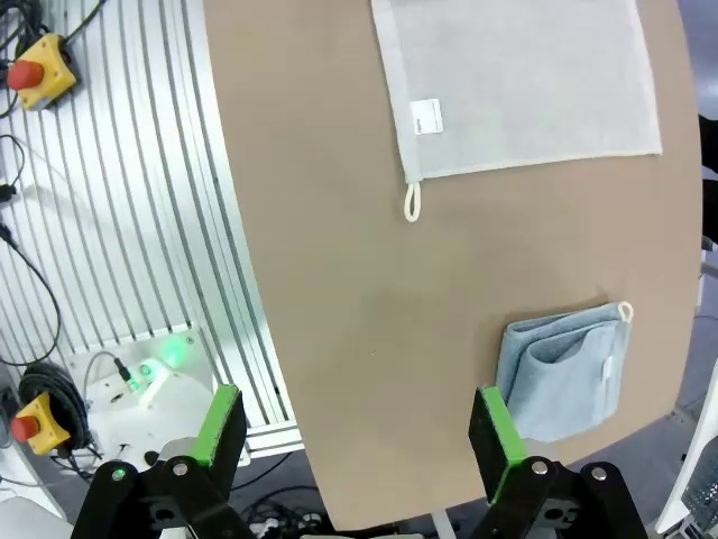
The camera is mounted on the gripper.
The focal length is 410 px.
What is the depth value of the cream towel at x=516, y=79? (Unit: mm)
347 mm.

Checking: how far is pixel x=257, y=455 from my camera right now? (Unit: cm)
58.8 cm.

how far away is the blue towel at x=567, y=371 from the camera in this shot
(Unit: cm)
41.1 cm.

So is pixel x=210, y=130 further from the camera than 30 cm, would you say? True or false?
True.

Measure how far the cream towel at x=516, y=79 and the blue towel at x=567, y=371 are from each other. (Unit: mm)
317 mm.

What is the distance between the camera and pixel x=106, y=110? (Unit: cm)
42.2 cm.

